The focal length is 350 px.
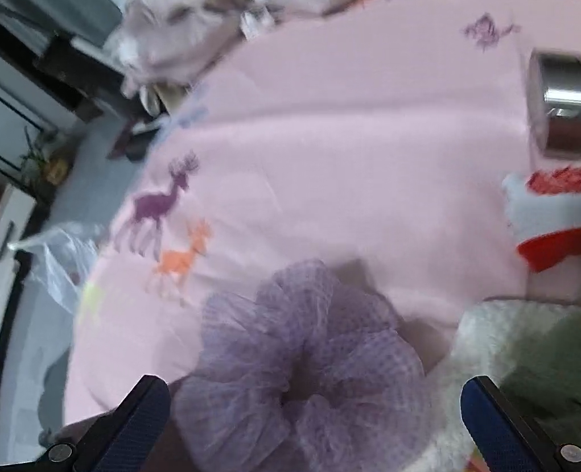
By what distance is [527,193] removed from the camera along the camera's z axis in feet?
0.478

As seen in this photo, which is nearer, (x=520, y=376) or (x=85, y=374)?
(x=520, y=376)

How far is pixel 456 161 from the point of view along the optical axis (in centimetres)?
20.4

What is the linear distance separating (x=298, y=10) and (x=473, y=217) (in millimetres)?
348

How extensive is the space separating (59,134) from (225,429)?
242.7cm

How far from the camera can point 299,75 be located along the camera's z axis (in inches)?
12.58

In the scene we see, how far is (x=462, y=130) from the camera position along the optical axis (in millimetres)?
211

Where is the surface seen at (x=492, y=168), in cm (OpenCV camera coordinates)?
(12.4, -4.5, 19.0)

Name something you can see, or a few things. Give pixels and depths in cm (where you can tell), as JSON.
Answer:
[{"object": "cream towel", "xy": [432, 456], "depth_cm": 13.6}, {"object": "lilac mesh scrunchie", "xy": [308, 389]}, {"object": "steel cap", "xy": [563, 104], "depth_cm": 13.4}]

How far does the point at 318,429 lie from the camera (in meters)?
0.128

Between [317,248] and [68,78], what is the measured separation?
3.878 ft

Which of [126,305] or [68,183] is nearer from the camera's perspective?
[126,305]

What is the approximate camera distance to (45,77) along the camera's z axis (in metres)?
1.693

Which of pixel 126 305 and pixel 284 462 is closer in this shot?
pixel 284 462

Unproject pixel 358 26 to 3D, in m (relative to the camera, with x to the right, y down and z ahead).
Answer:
(0.067, -0.228, 0.325)

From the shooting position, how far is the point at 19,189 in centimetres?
158.6

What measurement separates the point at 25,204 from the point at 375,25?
2.033 m

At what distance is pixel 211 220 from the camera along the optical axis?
28.2cm
